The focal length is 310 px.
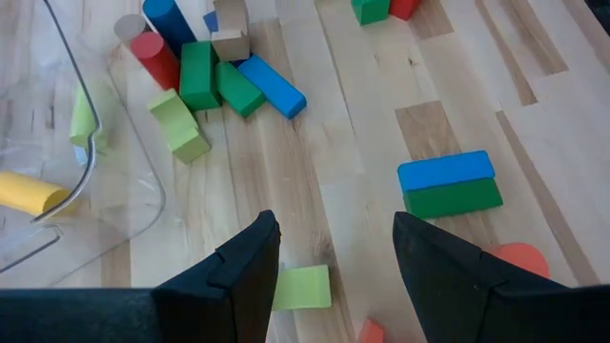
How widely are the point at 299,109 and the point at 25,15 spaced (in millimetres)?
369

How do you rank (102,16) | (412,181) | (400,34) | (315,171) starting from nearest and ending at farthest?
1. (412,181)
2. (315,171)
3. (400,34)
4. (102,16)

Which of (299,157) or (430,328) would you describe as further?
(299,157)

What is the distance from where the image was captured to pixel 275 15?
348mm

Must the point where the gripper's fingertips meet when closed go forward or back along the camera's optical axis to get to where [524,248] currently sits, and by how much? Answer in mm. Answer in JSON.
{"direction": "forward", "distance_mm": 83}

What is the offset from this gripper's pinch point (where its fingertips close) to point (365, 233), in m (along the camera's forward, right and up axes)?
(0.153, 0.039, -0.031)

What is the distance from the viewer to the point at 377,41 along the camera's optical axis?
0.327 meters

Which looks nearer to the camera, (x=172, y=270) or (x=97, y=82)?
(x=172, y=270)

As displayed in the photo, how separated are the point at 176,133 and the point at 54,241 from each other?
14.7 centimetres

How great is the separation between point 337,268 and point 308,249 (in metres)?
0.029

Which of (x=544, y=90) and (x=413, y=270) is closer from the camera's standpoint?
(x=413, y=270)

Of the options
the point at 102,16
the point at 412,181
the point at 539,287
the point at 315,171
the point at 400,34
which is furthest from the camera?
the point at 102,16

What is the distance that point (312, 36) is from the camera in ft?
1.100

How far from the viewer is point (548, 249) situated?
0.815ft

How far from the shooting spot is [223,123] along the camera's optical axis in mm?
308

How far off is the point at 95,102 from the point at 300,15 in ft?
0.793

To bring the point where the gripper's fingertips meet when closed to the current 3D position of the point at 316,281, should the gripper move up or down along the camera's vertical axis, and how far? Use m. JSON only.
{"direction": "down", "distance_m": 0.061}

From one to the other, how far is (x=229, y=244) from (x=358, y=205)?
0.203 m

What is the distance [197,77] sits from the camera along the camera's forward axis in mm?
293

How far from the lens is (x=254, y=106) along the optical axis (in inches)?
11.91

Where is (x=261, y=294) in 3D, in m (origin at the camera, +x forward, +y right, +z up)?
(0.080, -0.012, -0.031)

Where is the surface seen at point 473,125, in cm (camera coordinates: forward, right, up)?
(28.8, 15.5, 4.7)

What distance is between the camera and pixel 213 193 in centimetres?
28.4

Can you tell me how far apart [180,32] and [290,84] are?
0.120 meters

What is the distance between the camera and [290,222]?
27.1 cm

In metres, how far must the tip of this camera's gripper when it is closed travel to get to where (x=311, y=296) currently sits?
0.141

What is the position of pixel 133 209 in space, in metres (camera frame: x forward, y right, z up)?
(0.284, -0.161, -0.032)
